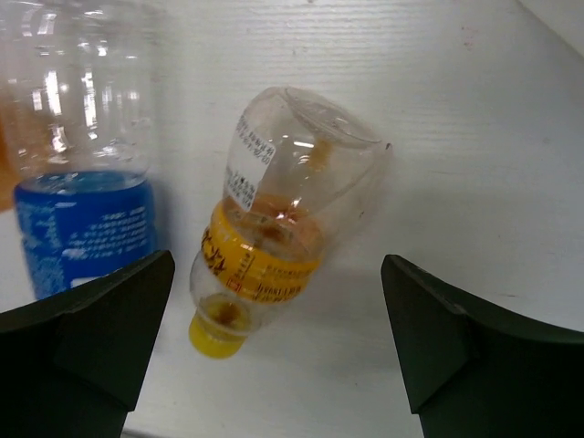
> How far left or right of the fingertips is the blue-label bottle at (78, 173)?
left by 10.7 cm
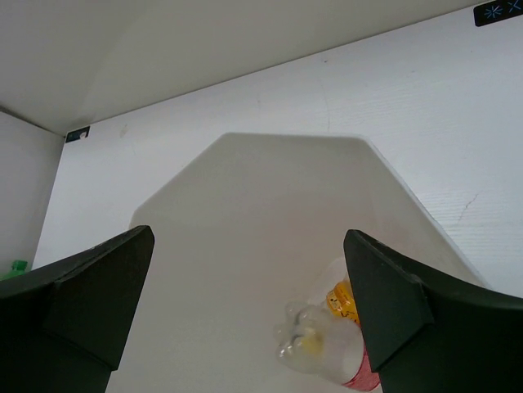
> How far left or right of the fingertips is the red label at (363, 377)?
right by 12.5 cm
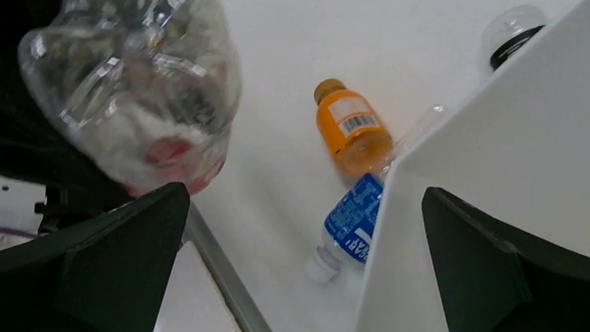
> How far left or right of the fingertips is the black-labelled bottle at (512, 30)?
right by 18.0 cm
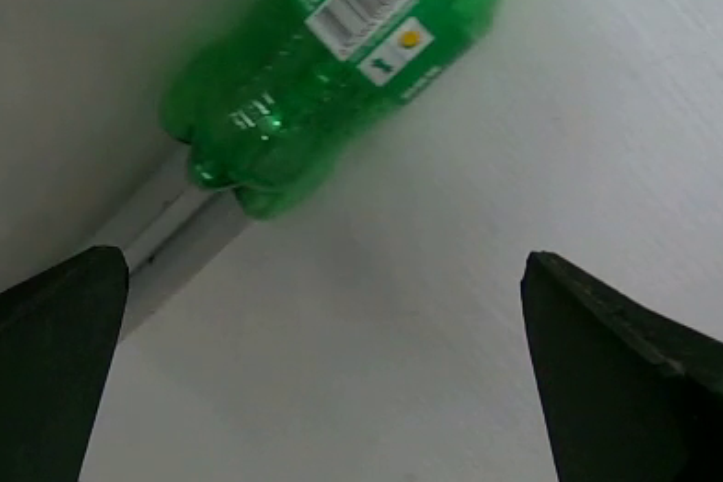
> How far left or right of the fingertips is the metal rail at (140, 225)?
left by 8.1 cm
